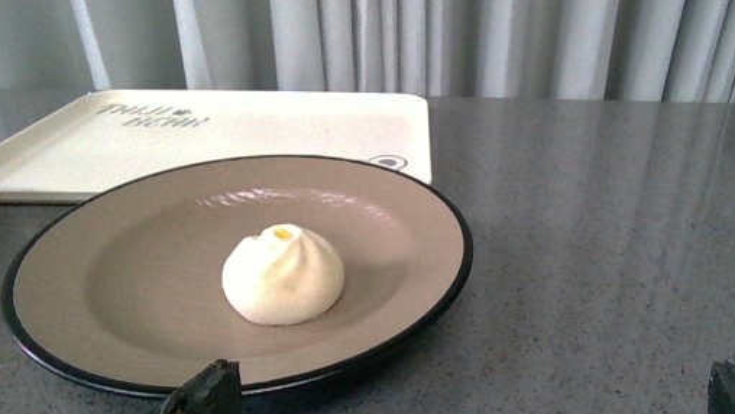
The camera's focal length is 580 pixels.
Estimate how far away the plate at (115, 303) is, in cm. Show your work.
Real span ~ 21.0 cm
Opposite edges: (6, 278), (467, 271)
Apparent span = sqrt((467 - 6)**2 + (278 - 271)**2) = 461 px
Distance = focal length * real span / apparent span = 580 * 21.0 / 461 = 26.4 cm
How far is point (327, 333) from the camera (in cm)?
26.7
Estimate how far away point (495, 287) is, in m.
0.349
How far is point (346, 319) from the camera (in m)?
0.275
